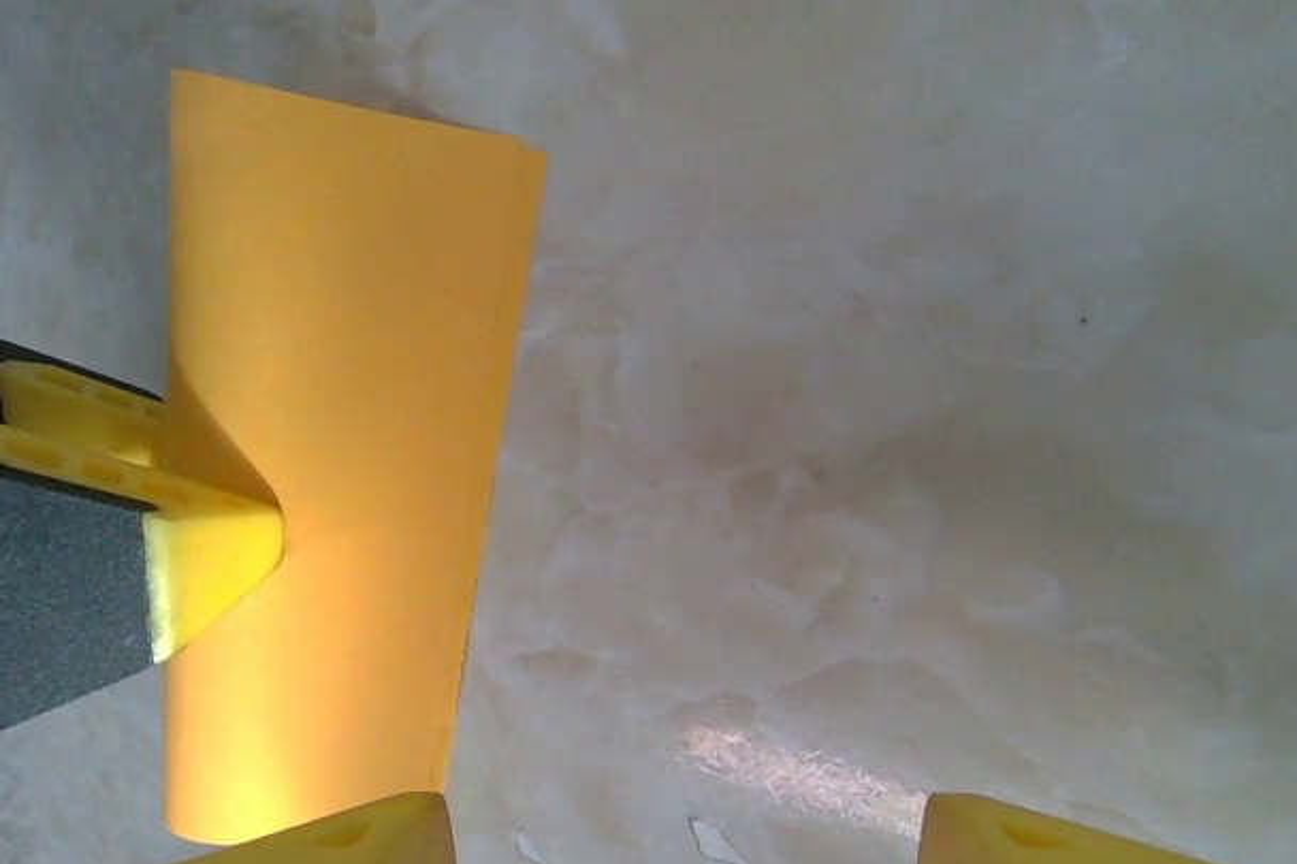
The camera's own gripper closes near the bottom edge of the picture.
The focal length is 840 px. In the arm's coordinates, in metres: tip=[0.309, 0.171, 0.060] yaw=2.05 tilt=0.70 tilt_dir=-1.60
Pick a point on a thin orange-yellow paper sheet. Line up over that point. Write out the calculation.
Thin orange-yellow paper sheet: pixel (353, 244)
Going straight down, the gripper lands at: (872, 705)
Error right in the image ≈ -0.114 m
Error up in the image ≈ 0.082 m
Image right, in the arm's axes = (cos(yaw), sin(yaw)) = (cos(2.05), sin(2.05)) = (-0.461, 0.887)
Image up, in the arm's axes = (-sin(yaw), cos(yaw)) = (-0.887, -0.461)
Move = error right * image right + error up * image up = -0.114 * (-0.461, 0.887) + 0.082 * (-0.887, -0.461) = (-0.020, -0.139) m
Target = tip + move = (0.309, 0.171) + (-0.020, -0.139) = (0.289, 0.032) m
Distance to move = sqrt((-0.020)^2 + (-0.139)^2) = 0.140 m
Lined up to begin with (within 0.02 m)? 0.140 >= 0.02, so no
